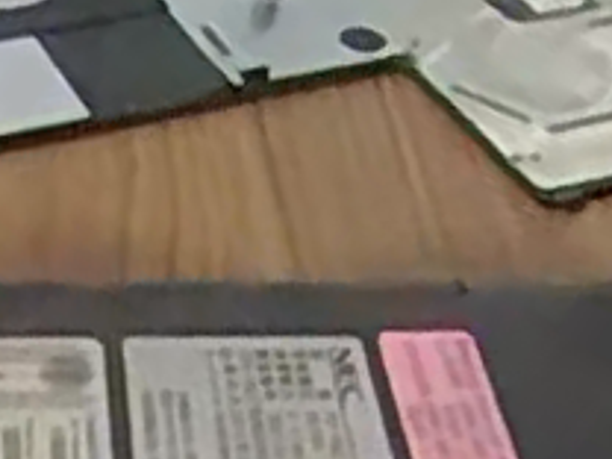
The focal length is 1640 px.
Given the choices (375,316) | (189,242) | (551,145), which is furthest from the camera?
(551,145)

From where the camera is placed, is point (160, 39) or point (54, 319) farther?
point (160, 39)

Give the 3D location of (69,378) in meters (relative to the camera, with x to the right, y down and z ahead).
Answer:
(-0.037, 0.023, 0.254)

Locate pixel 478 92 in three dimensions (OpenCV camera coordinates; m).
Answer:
(0.040, -0.032, 0.384)

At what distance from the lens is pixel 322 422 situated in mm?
256

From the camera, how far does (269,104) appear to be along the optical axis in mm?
389

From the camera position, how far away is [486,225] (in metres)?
0.36

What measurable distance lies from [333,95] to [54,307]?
14.2cm

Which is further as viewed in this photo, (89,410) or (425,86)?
(425,86)

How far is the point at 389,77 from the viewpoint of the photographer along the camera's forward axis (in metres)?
0.40

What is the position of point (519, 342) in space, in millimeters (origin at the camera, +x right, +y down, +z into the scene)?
(34, 18, 270)

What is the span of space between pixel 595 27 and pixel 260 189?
0.352 ft

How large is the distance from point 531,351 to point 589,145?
12.0 centimetres

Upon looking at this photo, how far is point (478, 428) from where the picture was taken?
0.26 meters

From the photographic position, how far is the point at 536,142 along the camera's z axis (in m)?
0.38

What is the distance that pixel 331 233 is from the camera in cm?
35.8

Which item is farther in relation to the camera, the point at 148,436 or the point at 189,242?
the point at 189,242

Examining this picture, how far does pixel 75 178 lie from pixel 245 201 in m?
0.04

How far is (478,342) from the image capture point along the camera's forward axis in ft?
0.89

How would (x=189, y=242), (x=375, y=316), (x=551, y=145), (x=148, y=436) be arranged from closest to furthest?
(x=148, y=436) < (x=375, y=316) < (x=189, y=242) < (x=551, y=145)

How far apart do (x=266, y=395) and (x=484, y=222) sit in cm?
11.8

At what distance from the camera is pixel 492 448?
25.6 cm
